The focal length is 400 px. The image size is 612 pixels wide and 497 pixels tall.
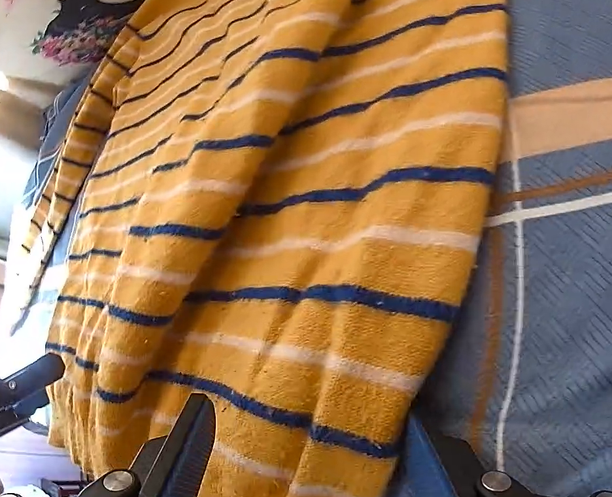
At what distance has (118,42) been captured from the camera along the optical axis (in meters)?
0.388

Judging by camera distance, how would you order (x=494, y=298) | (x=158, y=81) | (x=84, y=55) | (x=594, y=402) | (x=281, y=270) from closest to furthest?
(x=594, y=402) → (x=494, y=298) → (x=281, y=270) → (x=158, y=81) → (x=84, y=55)

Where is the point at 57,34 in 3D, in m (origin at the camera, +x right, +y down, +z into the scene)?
(-0.323, -0.295, 0.403)

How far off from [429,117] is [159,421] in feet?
0.665

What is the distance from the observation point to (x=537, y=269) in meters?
0.109

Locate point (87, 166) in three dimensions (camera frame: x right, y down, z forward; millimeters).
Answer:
(-245, -99, 400)

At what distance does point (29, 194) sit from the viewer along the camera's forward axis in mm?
542

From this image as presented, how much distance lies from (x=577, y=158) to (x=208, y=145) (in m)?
0.162

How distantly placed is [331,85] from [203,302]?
12.6 cm

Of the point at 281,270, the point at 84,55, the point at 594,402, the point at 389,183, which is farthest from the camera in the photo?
the point at 84,55

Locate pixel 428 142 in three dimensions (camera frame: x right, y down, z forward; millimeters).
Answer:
(45, -40, 142)

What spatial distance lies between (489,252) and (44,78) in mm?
665

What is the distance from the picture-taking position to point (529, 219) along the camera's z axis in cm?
11.4

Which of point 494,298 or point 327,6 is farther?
point 327,6

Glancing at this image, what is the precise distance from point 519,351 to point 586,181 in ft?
0.192

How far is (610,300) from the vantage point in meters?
0.089

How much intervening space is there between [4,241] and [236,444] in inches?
61.90

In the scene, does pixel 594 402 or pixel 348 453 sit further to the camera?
pixel 348 453

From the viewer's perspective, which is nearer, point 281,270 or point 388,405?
point 388,405

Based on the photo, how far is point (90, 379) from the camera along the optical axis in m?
0.248

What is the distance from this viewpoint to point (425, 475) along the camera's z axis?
0.291ft

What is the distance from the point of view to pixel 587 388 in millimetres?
91

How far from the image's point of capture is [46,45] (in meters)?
0.413
